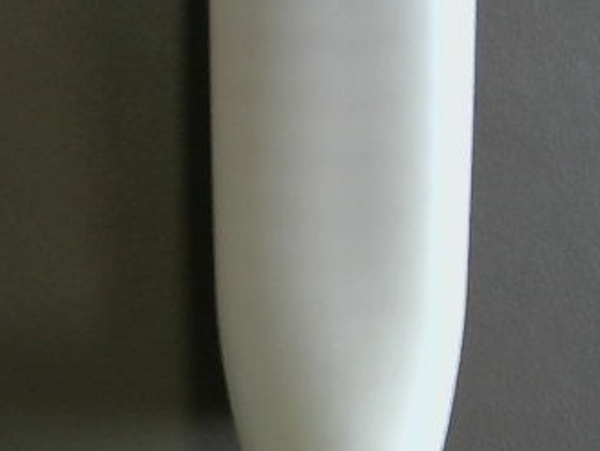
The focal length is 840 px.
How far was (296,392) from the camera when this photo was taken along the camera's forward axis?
0.129 meters

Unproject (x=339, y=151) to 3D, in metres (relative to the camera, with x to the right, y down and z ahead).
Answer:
(0.006, -0.012, 0.131)

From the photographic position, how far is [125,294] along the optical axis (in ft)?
0.591

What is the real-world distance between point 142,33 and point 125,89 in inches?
0.49

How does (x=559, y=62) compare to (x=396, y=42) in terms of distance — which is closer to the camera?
(x=396, y=42)

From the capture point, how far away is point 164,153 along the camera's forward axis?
18.0cm

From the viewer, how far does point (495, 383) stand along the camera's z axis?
184 millimetres

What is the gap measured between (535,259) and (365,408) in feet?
0.235

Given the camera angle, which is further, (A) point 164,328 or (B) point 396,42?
(A) point 164,328

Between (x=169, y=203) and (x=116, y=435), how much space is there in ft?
0.172

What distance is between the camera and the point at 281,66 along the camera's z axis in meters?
0.134

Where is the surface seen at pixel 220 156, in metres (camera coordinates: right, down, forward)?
(-0.014, -0.012, 0.142)

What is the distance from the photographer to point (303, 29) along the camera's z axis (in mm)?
133

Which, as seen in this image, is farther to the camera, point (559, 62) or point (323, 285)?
point (559, 62)

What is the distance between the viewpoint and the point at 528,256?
0.602 ft

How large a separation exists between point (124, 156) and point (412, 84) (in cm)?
7.2

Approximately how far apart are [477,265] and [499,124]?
0.100 ft

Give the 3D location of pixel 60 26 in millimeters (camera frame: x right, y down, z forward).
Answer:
(-51, -43, 178)

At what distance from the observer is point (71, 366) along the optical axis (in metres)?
0.180

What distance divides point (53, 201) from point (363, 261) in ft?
0.264

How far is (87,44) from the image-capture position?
178 millimetres
